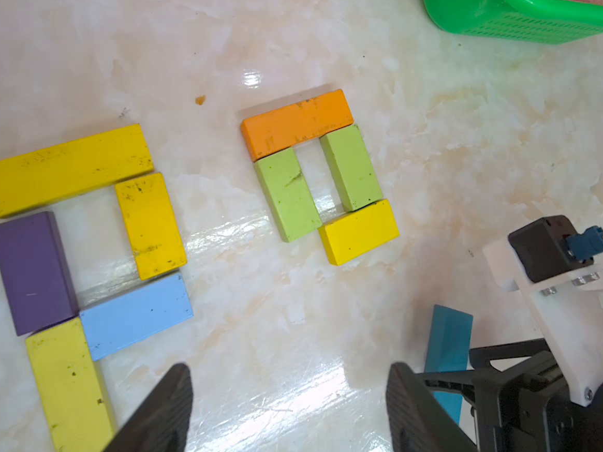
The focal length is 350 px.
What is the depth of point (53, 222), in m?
0.21
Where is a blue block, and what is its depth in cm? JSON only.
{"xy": [151, 308], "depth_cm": 21.4}
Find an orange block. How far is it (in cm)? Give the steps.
Location: (304, 120)
Edge pixels: (289, 105), (303, 141)
Apparent span = √((303 − 289)² + (141 − 105)²) = 39 px
Actual span ≈ 2.7 cm
Depth = focal length × actual span ÷ apparent span = 350 × 2.7 ÷ 39 = 24.2 cm
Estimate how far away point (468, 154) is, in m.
0.33
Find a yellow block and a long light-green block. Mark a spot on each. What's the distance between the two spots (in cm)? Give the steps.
Yellow block: at (27, 181), depth ≈ 20.3 cm
Long light-green block: at (279, 172), depth ≈ 25.3 cm
Gap across the image ≈ 14.5 cm
Depth gap = 25.3 − 20.3 = 5.0 cm
Total distance = √(gap across the image² + depth gap²) = √(14.5² + 5.0²) = 15.3 cm
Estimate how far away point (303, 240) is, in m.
0.27
